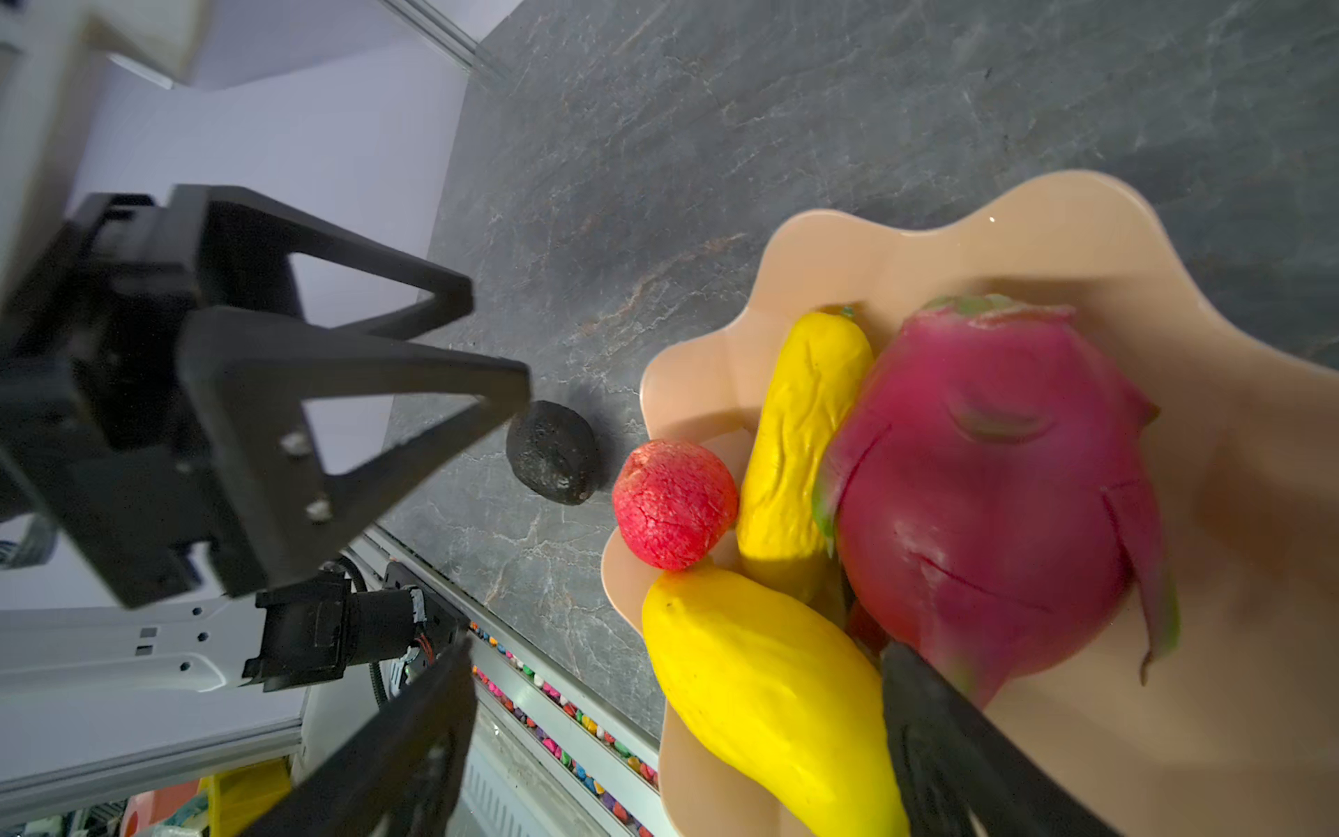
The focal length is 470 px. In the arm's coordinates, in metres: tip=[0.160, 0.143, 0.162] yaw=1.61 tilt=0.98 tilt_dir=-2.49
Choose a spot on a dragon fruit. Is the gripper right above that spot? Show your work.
Dragon fruit: pixel (987, 503)
Going straight down, the gripper lands at: (862, 612)
Gap right in the picture ≈ 0.051 m
Gap up in the picture ≈ 0.031 m
Picture right, in the arm's axes = (cos(yaw), sin(yaw)) = (cos(1.61), sin(1.61)) = (-0.039, 0.999)
Picture up, in the arm's axes = (-sin(yaw), cos(yaw)) = (-0.999, -0.039)
Move = gap right × picture right + gap up × picture up = 0.051 × (-0.039, 0.999) + 0.031 × (-0.999, -0.039) = (-0.033, 0.050) m
New position = tip + move = (0.160, 0.143) + (-0.033, 0.050) = (0.127, 0.193) m
Distance to move = √((-0.033)² + 0.050²) = 0.060 m
Lined up (within 0.02 m)? 0.060 ≥ 0.02, so no
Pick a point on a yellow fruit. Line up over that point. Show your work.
Yellow fruit: pixel (774, 690)
Going straight down, the gripper lands at: (862, 612)
Gap right in the picture ≈ -0.013 m
Gap up in the picture ≈ -0.018 m
Picture right, in the arm's axes = (cos(yaw), sin(yaw)) = (cos(1.61), sin(1.61)) = (-0.039, 0.999)
Picture up, in the arm's axes = (-sin(yaw), cos(yaw)) = (-0.999, -0.039)
Move = gap right × picture right + gap up × picture up = -0.013 × (-0.039, 0.999) + (-0.018) × (-0.999, -0.039) = (0.018, -0.012) m
New position = tip + move = (0.160, 0.143) + (0.018, -0.012) = (0.178, 0.131) m
Distance to move = √(0.018² + (-0.012)²) = 0.022 m
Already lined up (within 0.02 m)? 0.022 ≥ 0.02, so no
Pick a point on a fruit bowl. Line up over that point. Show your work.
Fruit bowl: pixel (1206, 751)
Going straight down, the gripper lands at: (862, 612)
Gap right in the picture ≈ 0.083 m
Gap up in the picture ≈ -0.029 m
Picture right, in the arm's axes = (cos(yaw), sin(yaw)) = (cos(1.61), sin(1.61)) = (-0.039, 0.999)
Picture up, in the arm's axes = (-sin(yaw), cos(yaw)) = (-0.999, -0.039)
Move = gap right × picture right + gap up × picture up = 0.083 × (-0.039, 0.999) + (-0.029) × (-0.999, -0.039) = (0.026, 0.084) m
New position = tip + move = (0.160, 0.143) + (0.026, 0.084) = (0.186, 0.227) m
Distance to move = √(0.026² + 0.084²) = 0.088 m
Already lined up (within 0.02 m)? 0.088 ≥ 0.02, so no
